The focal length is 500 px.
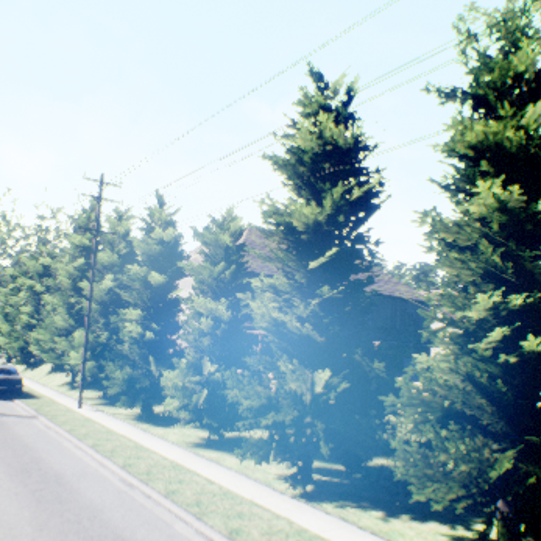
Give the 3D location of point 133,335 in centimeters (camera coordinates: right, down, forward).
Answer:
(-646, 309, 2244)

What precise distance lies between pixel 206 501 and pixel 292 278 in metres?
6.85

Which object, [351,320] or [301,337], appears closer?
[301,337]

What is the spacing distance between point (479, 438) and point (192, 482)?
7038 millimetres

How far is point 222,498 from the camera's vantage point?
463 inches

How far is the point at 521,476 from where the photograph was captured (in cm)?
927

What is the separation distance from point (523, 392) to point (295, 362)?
16.6 ft

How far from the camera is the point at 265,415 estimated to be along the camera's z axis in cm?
1394

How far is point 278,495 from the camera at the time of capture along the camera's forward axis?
1260cm

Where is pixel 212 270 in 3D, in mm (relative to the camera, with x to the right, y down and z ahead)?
(-2282, 44, 18787)

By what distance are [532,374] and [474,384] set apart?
3.30 feet

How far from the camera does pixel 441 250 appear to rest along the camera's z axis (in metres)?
10.4

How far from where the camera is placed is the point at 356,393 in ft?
46.0

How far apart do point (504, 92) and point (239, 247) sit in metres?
11.0

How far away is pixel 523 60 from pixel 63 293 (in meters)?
28.2

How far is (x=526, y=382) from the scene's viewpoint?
1027cm

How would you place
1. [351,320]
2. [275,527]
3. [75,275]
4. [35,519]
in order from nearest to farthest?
[35,519], [275,527], [351,320], [75,275]

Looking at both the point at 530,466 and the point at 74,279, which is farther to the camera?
the point at 74,279

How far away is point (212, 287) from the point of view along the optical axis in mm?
19136

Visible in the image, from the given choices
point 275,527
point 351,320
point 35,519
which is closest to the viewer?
point 35,519

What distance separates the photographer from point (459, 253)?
11.0 m

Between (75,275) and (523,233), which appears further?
(75,275)

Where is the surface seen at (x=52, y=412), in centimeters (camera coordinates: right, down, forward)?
(-998, 650, 2130)
